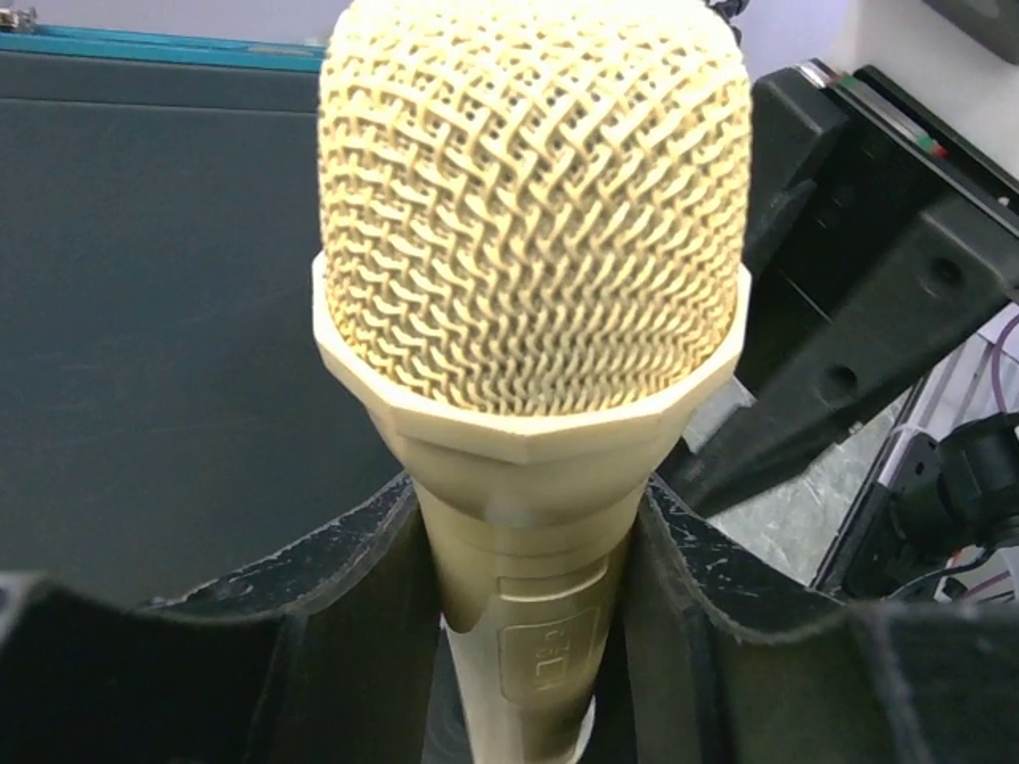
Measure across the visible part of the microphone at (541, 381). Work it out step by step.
Physical span ≈ 3.9 cm
Opposite edges: (340, 379), (724, 383)
Span in the image = sqrt((724 - 340)^2 + (383 - 379)^2) = 384 px
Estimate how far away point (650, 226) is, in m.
0.061
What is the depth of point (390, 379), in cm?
6.7
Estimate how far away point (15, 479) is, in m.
0.316
